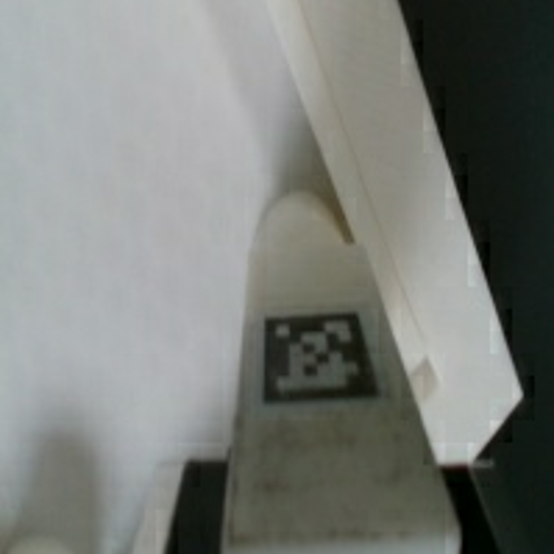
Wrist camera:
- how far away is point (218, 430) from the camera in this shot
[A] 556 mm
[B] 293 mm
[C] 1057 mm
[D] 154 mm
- D
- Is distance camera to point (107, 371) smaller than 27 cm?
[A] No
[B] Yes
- B
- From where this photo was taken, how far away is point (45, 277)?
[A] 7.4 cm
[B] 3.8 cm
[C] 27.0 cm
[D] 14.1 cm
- D
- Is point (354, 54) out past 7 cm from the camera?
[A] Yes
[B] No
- A
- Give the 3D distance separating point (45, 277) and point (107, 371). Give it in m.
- 0.025 m
